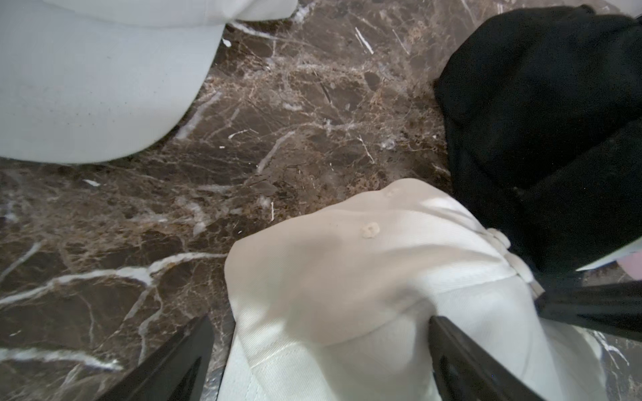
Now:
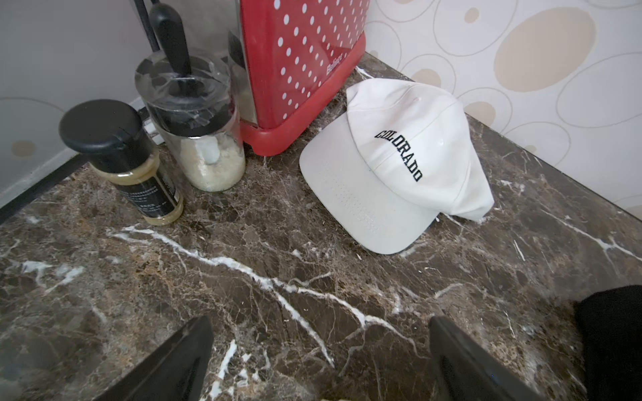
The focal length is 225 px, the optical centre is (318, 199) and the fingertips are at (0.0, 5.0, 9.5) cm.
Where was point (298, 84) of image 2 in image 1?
out of view
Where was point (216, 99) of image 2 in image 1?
out of view
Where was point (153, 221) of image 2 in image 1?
out of view
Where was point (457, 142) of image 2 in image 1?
out of view
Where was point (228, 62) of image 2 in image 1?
out of view
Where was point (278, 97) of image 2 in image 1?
out of view
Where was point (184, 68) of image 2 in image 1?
out of view
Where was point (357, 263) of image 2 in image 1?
[93, 195]
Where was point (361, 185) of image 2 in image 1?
out of view
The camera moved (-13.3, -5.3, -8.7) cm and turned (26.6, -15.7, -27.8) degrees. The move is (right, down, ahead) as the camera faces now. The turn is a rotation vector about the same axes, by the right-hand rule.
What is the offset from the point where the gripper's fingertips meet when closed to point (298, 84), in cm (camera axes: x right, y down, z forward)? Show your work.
In image 1: out of view, so can't triangulate
Depth ≈ 23.3 cm
Right of the camera ≈ -2.1 cm
Down from the camera ≈ -11.3 cm
From the fingertips = (right, down, depth) − fingertips = (-2.1, -11.3, 23.3) − (0.0, 5.0, 9.5) = (-2.1, -16.3, 13.8) cm
Between the fingers? no
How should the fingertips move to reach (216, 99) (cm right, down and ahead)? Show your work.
In image 1: out of view, so can't triangulate
Depth ≈ 16.0 cm
Right of the camera ≈ -7.3 cm
Down from the camera ≈ -6.7 cm
From the fingertips = (right, down, depth) − fingertips = (-7.3, -6.7, 16.0) − (0.0, 5.0, 9.5) = (-7.3, -11.7, 6.5) cm
Between the fingers? no
